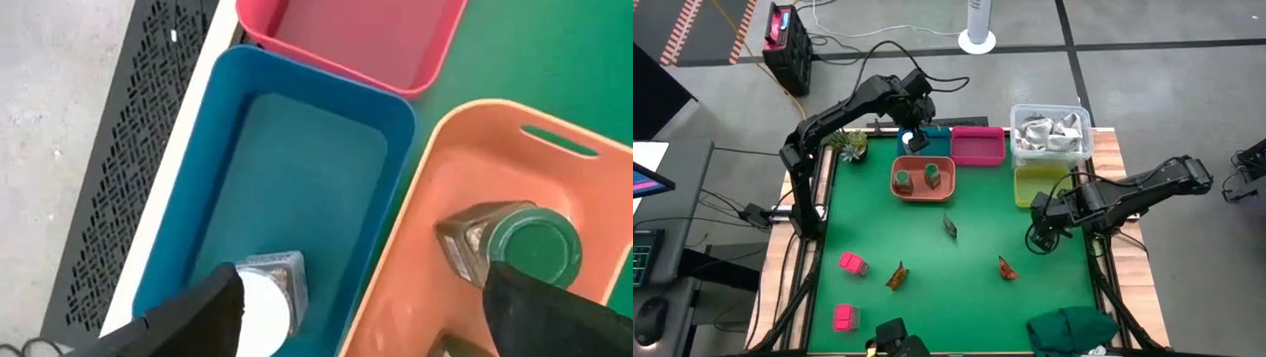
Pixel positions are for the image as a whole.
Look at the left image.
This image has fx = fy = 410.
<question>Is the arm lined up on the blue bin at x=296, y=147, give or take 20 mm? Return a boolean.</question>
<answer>False</answer>
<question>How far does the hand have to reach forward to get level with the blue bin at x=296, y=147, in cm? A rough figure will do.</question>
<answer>20</answer>
